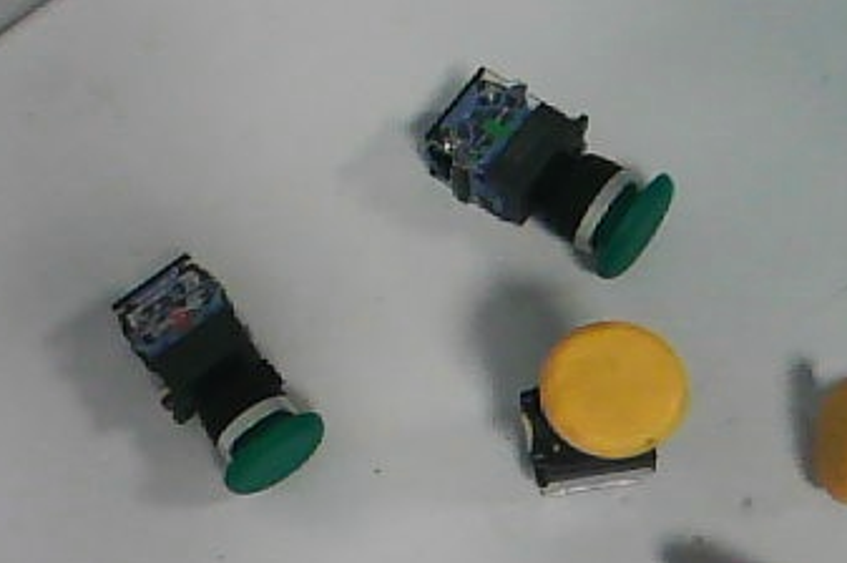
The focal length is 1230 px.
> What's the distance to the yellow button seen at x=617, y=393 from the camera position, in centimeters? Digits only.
33.2
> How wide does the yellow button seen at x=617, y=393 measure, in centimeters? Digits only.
3.9
